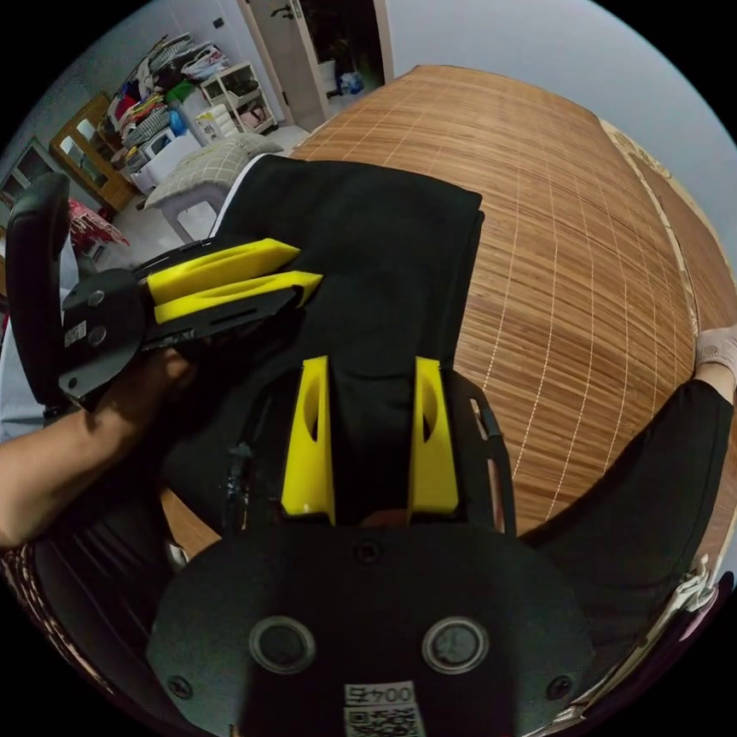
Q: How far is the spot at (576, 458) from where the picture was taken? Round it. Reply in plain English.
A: Its depth is about 0.20 metres.
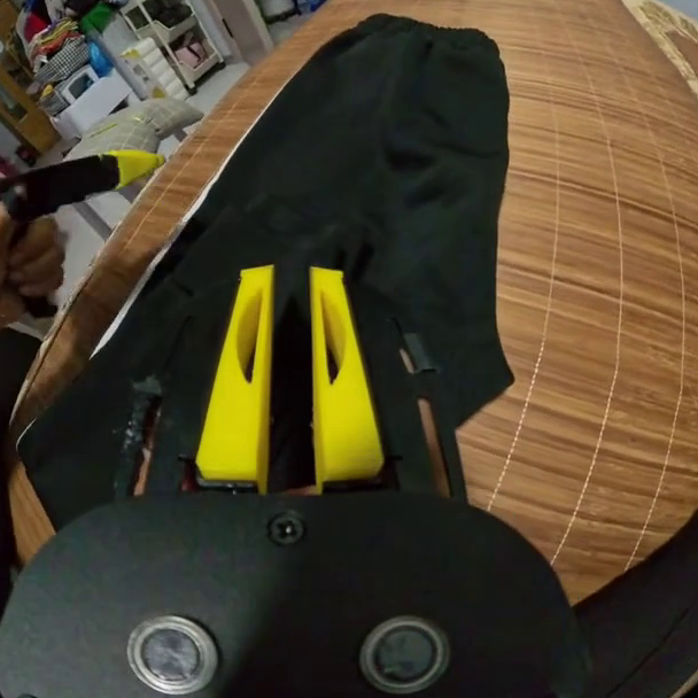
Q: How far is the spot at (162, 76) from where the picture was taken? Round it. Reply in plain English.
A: Its depth is about 1.59 metres.
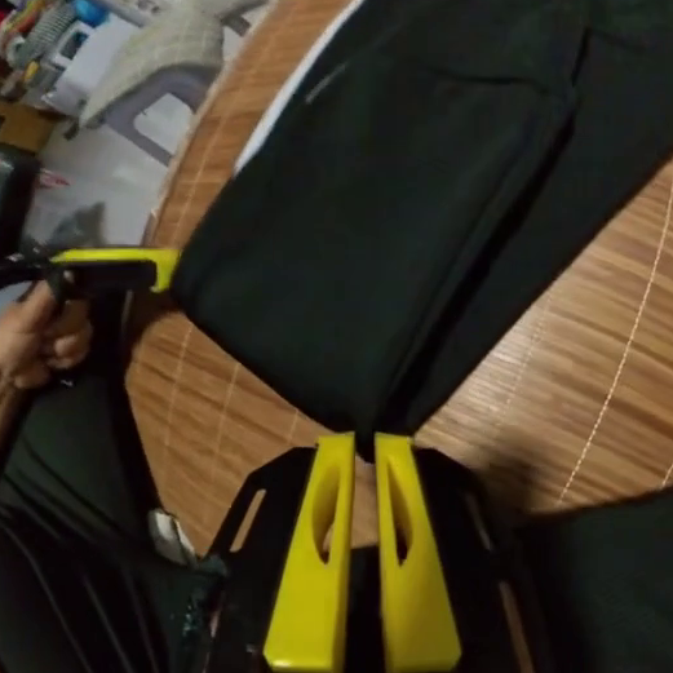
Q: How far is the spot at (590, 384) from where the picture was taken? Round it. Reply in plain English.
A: Its depth is about 0.21 metres.
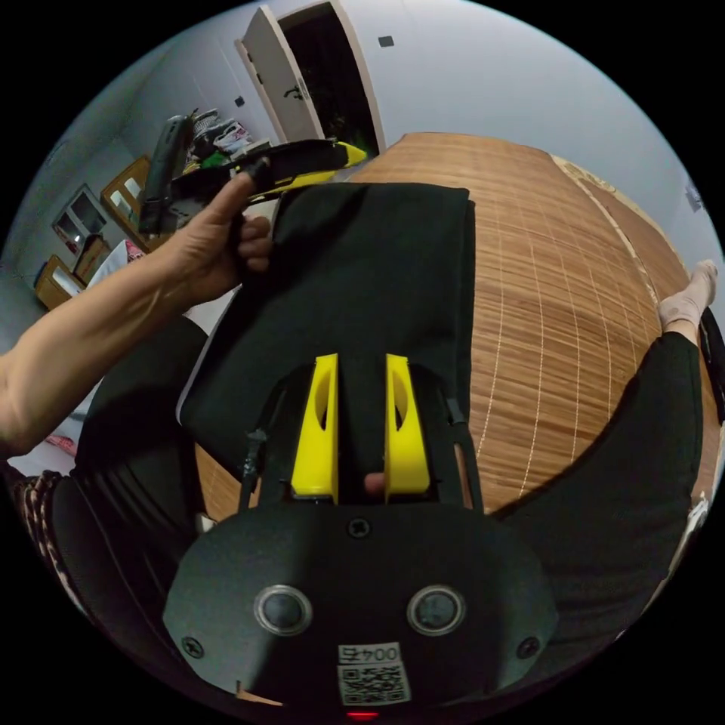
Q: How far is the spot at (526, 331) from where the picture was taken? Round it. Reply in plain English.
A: Its depth is about 0.24 metres.
